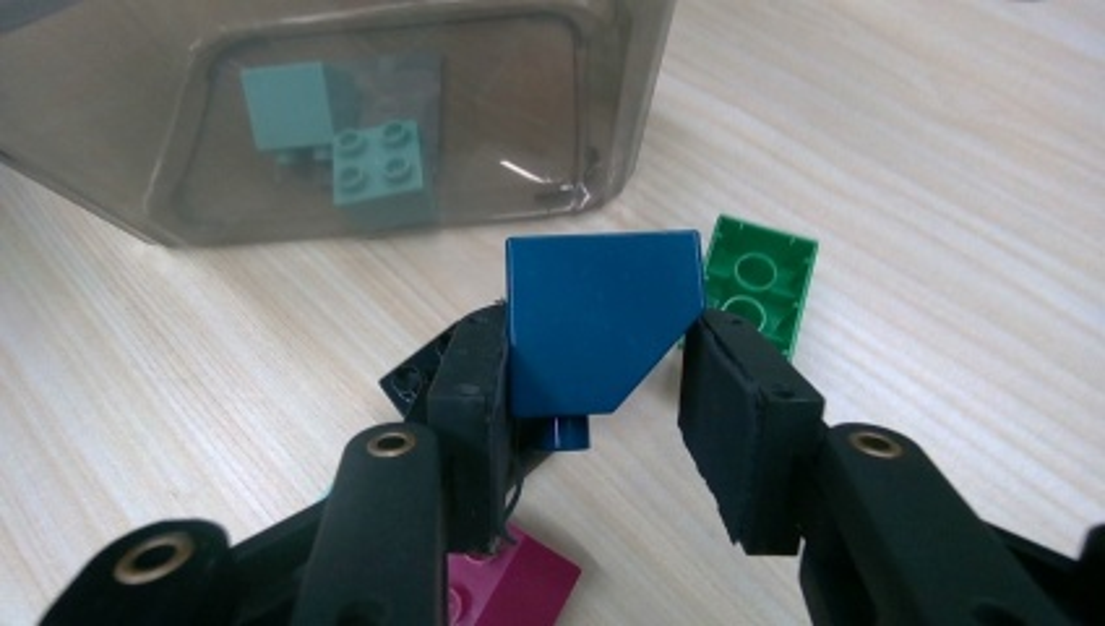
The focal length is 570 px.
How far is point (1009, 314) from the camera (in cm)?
18.8
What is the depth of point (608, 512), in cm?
17.1
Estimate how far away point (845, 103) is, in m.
0.230
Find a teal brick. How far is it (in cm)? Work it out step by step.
Location: (301, 95)
Opposite edges: (248, 110), (358, 110)
Span in the image = 358 − 248 = 110 px
True span ≈ 2.8 cm
Distance from the camera = focal length × true span ÷ span in the image = 570 × 2.8 ÷ 110 = 14.5 cm
